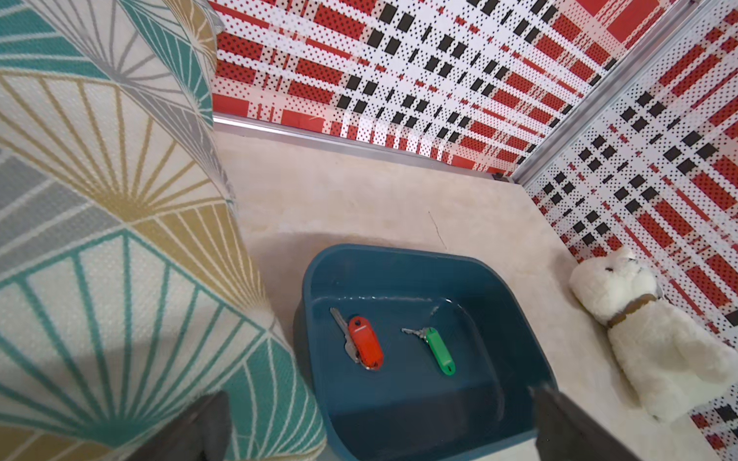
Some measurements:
- Which has more distance from the camera: the green-tagged key at [438, 351] or point [77, 175]?
- the green-tagged key at [438, 351]
- Estimate depth: the red-tagged key at [365, 342].
- approx. 31.1cm
- Which one is more in the foreground, point [729, 428] or point [76, 420]?
- point [76, 420]
- camera to point [67, 447] distance pls
- approx. 11.7cm
- Find the distance between point [453, 322] and the camera.
- approx. 38.9cm
- Tell me which of point [693, 301] and point [276, 236] sits nearer to the lens.
- point [276, 236]
- The red-tagged key at [365, 342] from point [729, 428], distance?
- approx. 67.2cm
